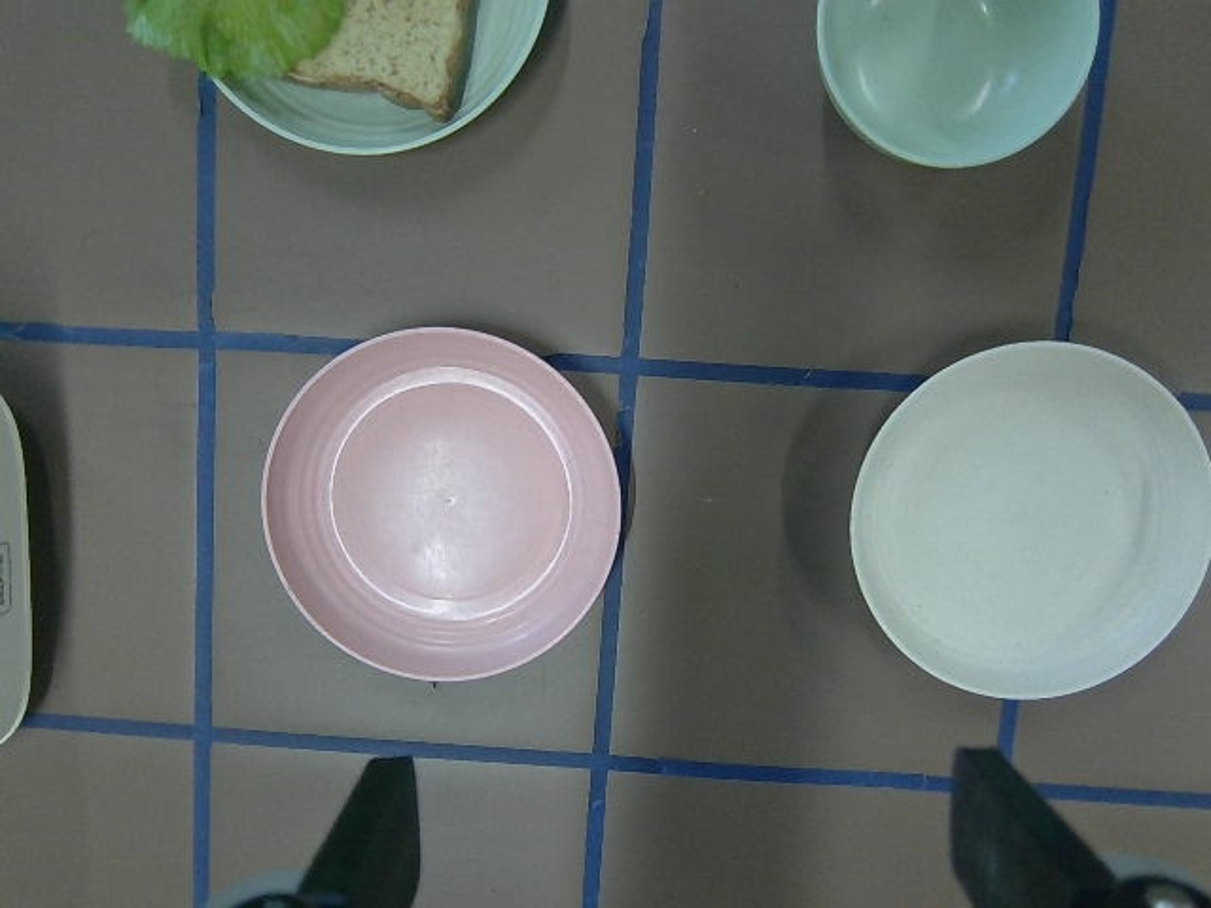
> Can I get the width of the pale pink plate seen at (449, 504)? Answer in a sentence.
In reality, the pale pink plate seen at (449, 504) is 20.3 cm wide.
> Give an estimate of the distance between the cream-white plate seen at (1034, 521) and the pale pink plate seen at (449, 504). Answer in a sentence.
The real-world distance between the cream-white plate seen at (1034, 521) and the pale pink plate seen at (449, 504) is approximately 33.8 cm.
